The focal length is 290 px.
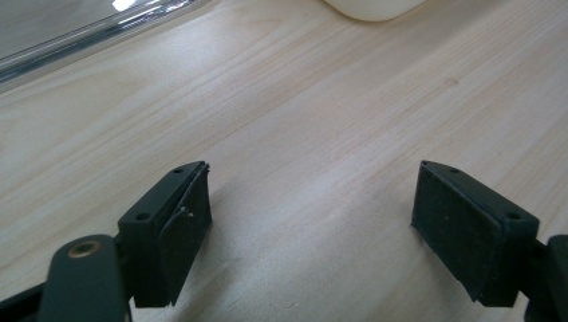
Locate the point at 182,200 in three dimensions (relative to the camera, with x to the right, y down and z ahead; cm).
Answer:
(-2.6, 1.0, 7.5)

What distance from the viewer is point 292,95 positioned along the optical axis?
13.2 cm

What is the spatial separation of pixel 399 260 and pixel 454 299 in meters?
0.020

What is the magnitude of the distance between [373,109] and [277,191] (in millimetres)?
58

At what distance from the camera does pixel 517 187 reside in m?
0.113

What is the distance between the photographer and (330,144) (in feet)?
0.395

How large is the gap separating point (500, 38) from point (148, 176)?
187 millimetres

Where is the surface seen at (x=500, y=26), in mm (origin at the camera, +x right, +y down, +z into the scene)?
(119, -74, 159)

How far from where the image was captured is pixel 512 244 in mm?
57

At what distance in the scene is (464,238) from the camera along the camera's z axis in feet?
0.222

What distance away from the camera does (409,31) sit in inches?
6.12

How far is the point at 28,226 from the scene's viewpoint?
4.03 inches

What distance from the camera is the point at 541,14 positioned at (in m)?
0.164

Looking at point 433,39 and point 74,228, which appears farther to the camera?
point 433,39

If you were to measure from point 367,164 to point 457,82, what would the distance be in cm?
6.7

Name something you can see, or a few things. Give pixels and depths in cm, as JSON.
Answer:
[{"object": "wooden table", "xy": [322, 114], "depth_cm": 12.8}]

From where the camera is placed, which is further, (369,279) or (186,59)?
(186,59)
